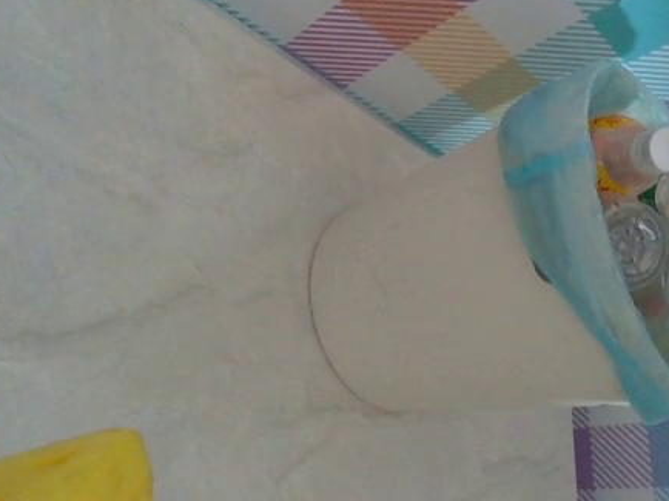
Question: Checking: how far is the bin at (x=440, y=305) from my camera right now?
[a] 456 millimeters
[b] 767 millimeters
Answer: [a]

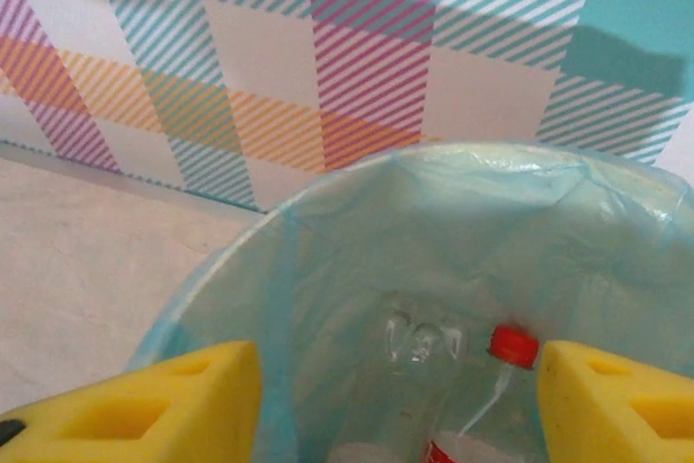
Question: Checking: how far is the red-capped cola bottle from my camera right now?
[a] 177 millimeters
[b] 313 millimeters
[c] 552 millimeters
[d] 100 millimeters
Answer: [b]

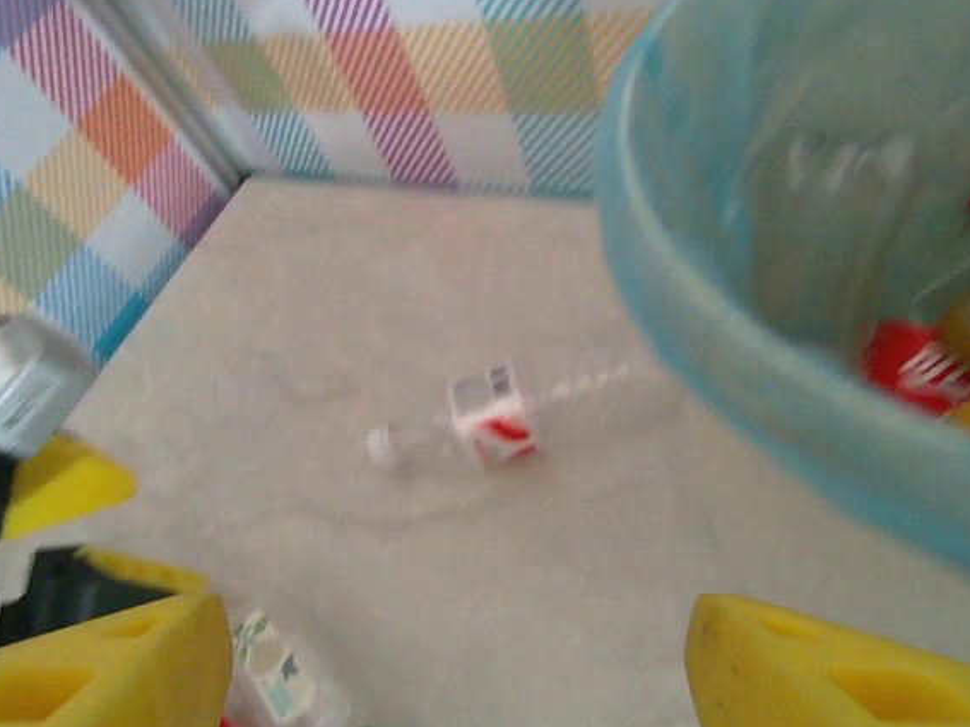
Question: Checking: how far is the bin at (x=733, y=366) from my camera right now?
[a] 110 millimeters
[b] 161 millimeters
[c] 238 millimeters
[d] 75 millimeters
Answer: [b]

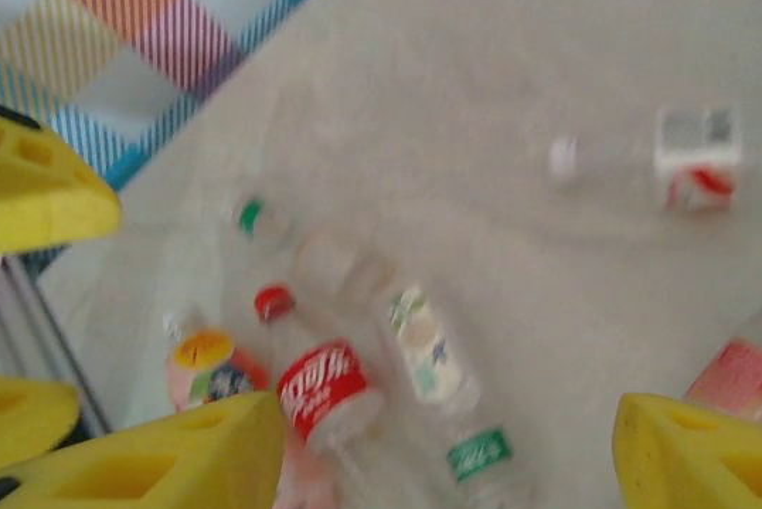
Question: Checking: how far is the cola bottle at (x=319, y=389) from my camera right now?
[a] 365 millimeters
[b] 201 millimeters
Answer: [a]

